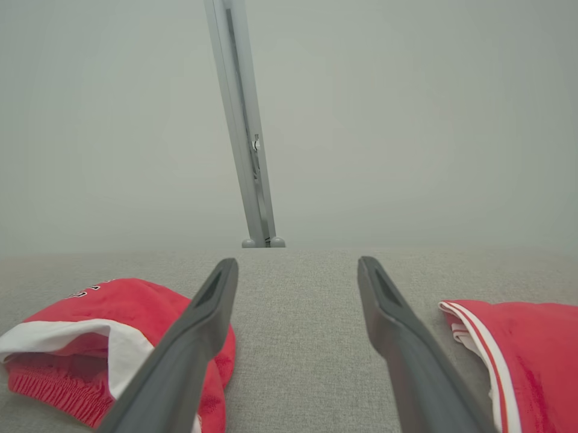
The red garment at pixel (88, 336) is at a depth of 20 centimetres.
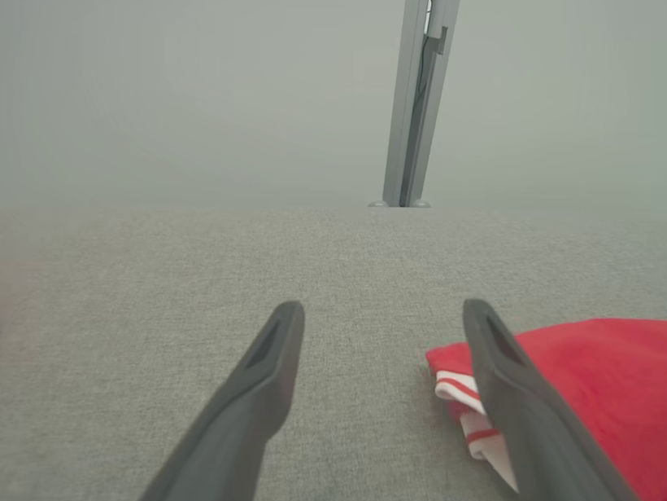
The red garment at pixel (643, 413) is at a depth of 15 centimetres.
